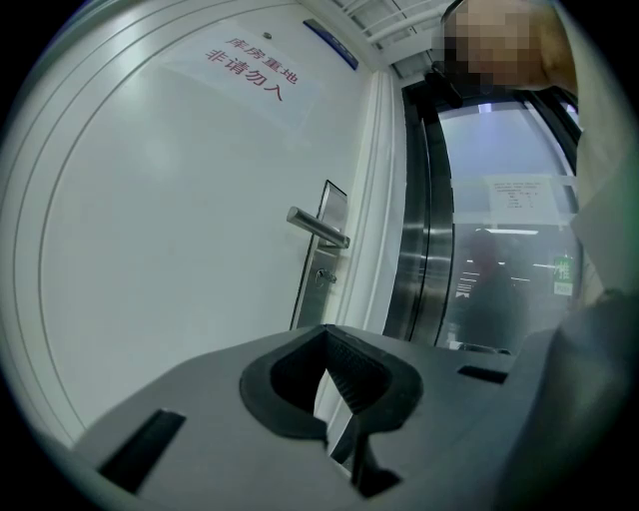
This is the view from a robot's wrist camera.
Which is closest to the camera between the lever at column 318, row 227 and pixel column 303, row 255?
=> the lever at column 318, row 227
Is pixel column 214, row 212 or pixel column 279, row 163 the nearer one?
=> pixel column 214, row 212
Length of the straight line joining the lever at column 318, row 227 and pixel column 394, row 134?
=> approx. 55.8 centimetres
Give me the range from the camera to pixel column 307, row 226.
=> approx. 20.6 centimetres
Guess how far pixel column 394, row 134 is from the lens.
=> approx. 44.9 centimetres
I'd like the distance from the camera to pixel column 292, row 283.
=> approx. 26.9 centimetres
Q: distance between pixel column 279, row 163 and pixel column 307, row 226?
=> approx. 13.7 centimetres
